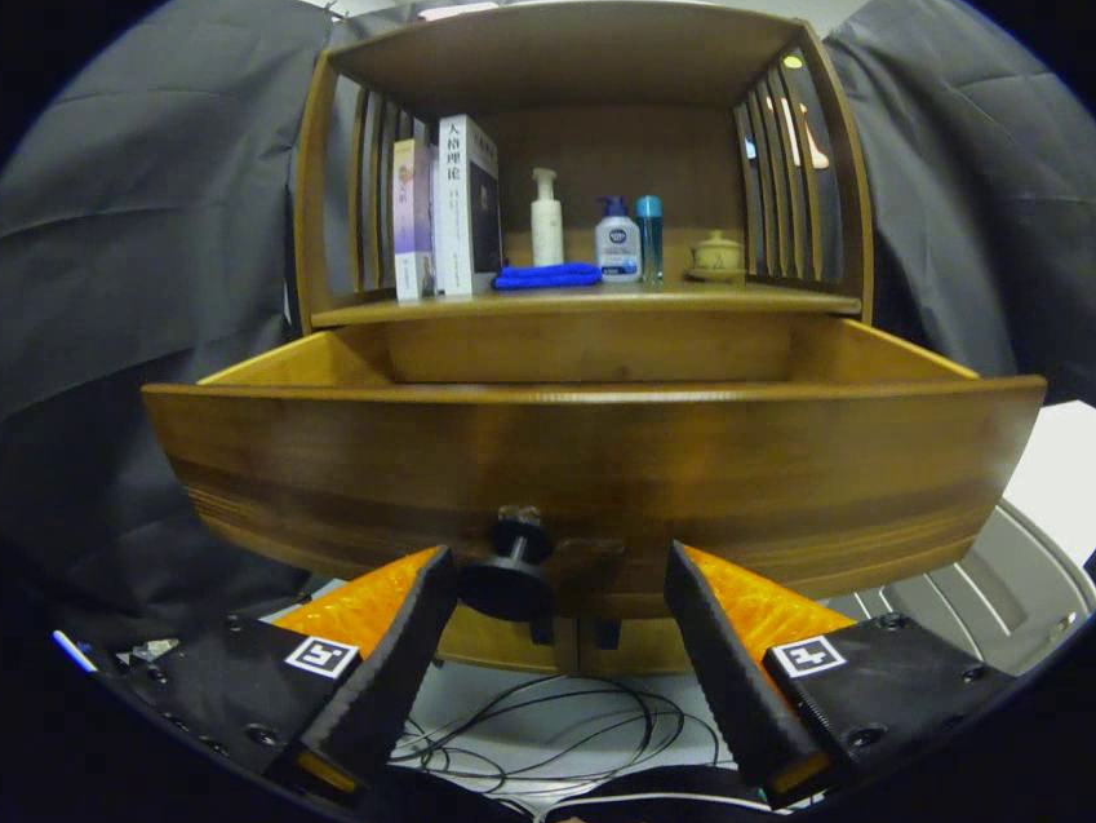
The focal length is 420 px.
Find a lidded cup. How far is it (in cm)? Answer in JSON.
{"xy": [717, 253], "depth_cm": 54.0}
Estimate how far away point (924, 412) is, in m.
0.12
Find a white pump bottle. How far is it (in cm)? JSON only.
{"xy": [548, 217], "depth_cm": 55.7}
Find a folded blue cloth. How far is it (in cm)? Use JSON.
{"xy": [548, 275], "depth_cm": 51.6}
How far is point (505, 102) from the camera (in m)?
0.53
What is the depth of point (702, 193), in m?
0.60
